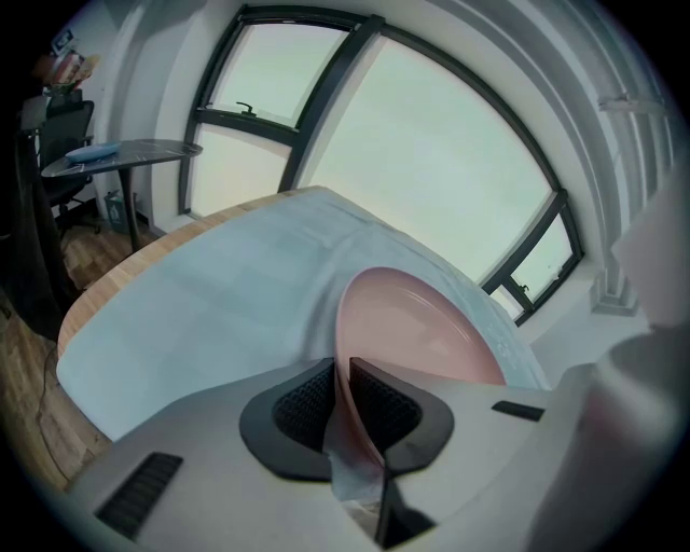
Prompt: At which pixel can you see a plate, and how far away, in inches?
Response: [415, 325], 7.3 inches

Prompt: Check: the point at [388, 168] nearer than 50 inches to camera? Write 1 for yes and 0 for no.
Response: 1

